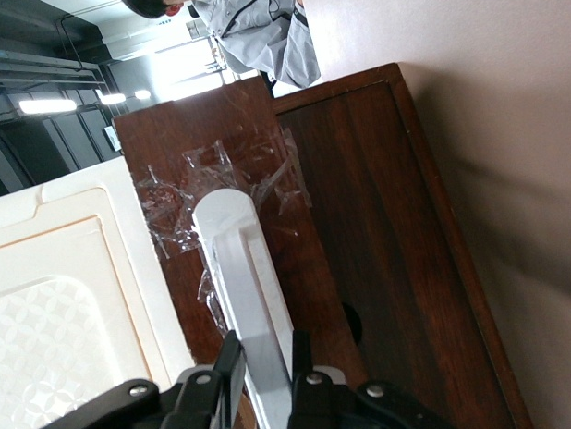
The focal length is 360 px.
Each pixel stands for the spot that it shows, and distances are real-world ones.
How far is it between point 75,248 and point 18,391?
11.1cm

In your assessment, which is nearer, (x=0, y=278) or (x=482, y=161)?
(x=482, y=161)

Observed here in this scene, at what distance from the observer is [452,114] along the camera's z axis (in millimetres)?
242

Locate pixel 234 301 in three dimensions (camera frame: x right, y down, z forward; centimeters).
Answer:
(-2.1, 3.6, 14.8)

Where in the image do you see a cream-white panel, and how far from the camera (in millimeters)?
(66, 294), 260 millimeters

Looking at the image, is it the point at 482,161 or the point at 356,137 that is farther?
the point at 356,137

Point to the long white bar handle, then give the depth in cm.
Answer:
(250, 294), 14.8 cm

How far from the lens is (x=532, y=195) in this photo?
195mm

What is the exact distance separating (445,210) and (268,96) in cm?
16.9

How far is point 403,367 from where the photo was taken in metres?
0.270

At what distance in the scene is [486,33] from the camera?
0.622 ft

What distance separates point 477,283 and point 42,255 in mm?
328

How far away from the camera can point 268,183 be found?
185 millimetres

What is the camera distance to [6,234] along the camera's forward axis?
259 mm

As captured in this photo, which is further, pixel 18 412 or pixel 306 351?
pixel 18 412

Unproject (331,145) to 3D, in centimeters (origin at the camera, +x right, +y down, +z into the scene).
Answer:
(3.5, -5.2, 27.1)

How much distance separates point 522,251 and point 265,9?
0.973 meters

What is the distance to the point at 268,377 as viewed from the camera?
5.72 inches

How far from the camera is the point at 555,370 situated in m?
0.225
